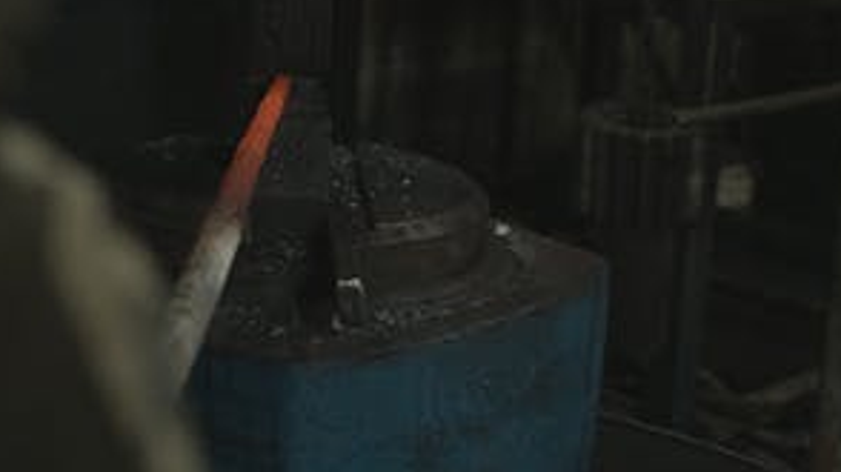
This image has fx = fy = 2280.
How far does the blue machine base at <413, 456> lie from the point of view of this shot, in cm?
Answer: about 260 centimetres
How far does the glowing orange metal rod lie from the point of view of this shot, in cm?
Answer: about 238 centimetres
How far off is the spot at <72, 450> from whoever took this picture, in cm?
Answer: about 137 centimetres
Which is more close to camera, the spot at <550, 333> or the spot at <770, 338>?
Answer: the spot at <550, 333>
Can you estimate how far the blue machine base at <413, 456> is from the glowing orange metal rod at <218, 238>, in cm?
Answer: about 41 centimetres
